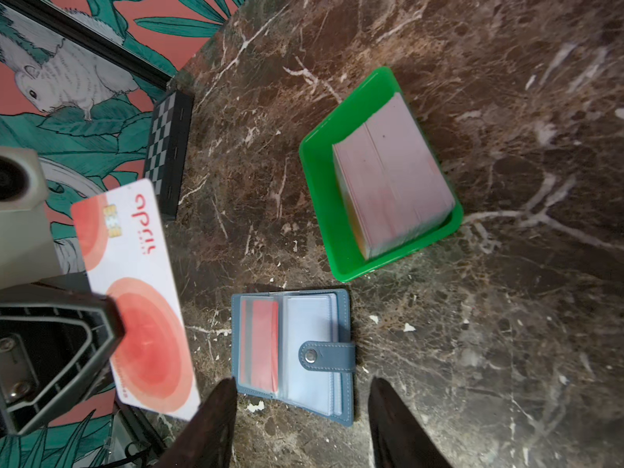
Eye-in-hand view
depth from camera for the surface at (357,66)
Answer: 10.7 inches.
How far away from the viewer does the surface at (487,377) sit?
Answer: 6.7 inches.
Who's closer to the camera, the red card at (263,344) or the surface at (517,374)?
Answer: The surface at (517,374).
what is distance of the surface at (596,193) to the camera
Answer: 6.0 inches.
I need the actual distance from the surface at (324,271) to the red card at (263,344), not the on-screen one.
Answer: 4.0 inches.
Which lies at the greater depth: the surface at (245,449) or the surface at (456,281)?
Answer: The surface at (245,449).
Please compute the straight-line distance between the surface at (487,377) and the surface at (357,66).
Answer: 10.7 inches.
